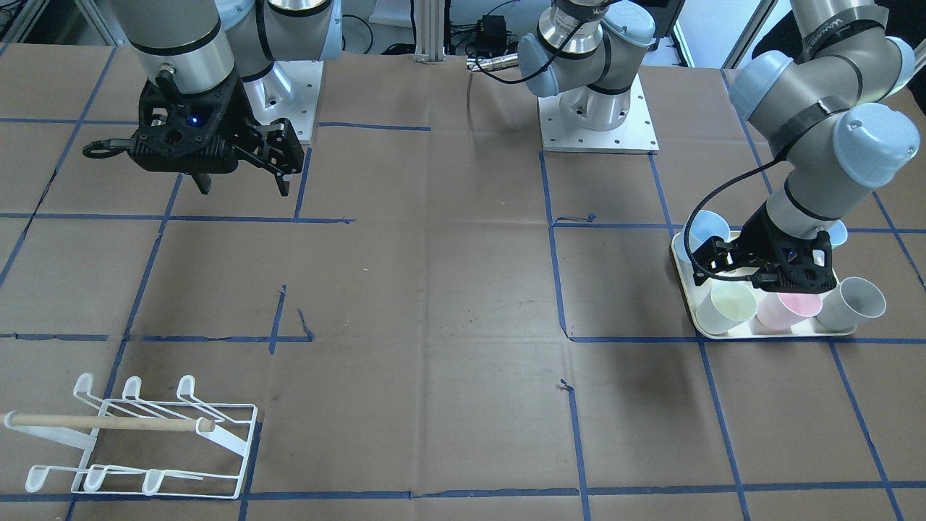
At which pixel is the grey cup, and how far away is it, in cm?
(856, 300), 87.9 cm
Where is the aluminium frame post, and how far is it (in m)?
(430, 14), 1.088 m
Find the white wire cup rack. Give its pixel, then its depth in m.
(183, 446), 0.747 m
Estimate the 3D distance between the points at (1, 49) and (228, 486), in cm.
116.4
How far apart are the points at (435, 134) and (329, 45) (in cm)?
27.1
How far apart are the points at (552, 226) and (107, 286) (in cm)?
80.4
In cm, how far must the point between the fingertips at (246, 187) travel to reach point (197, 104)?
16.3
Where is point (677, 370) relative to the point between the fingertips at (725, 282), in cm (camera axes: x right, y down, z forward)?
-4.6, 15.1, 6.7
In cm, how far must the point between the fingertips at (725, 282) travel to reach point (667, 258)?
17.9
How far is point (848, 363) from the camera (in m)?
0.87
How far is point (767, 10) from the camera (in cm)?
173.4
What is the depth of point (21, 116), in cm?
105.5
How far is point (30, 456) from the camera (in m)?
0.74
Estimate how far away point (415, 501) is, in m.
0.73
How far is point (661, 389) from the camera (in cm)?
83.2
